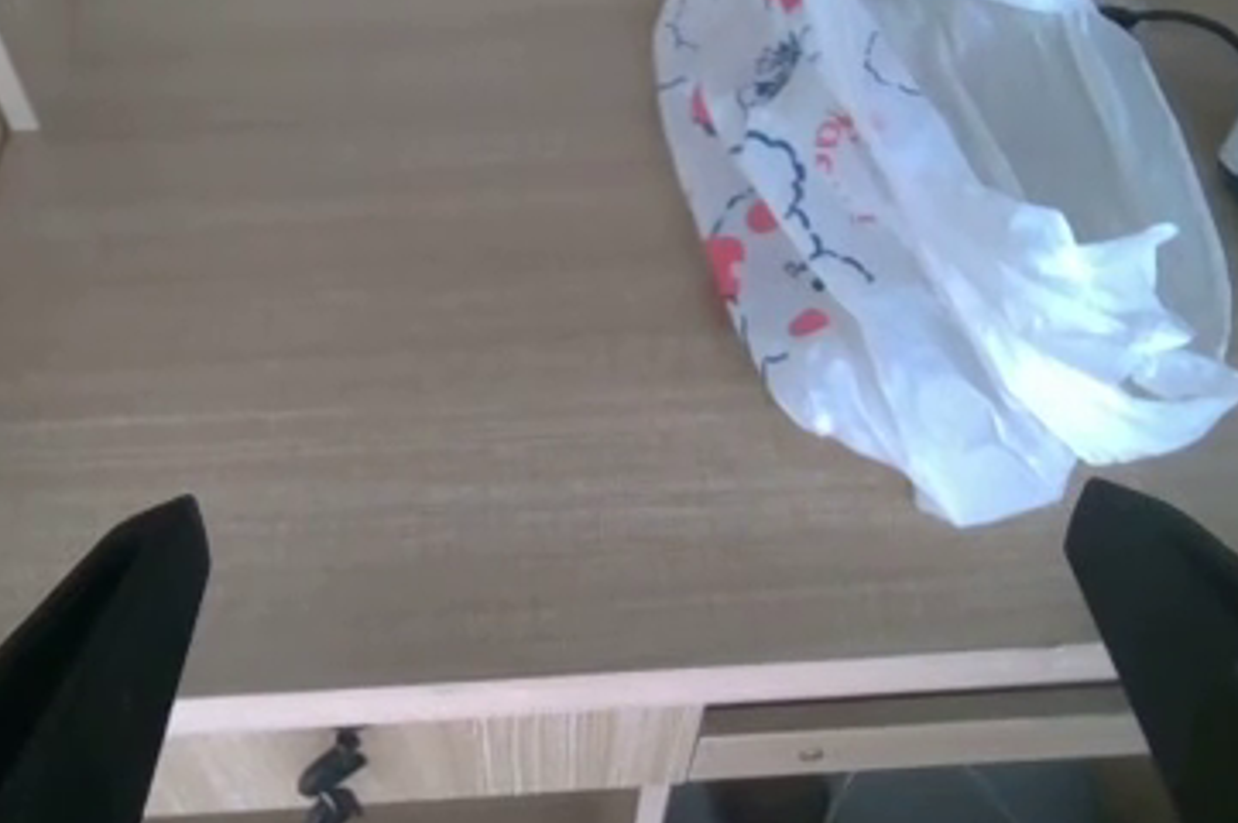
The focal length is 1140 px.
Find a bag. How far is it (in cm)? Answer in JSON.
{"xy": [920, 125], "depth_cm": 38.6}
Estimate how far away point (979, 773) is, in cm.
111.6
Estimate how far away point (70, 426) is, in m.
0.454
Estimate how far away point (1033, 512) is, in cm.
43.3
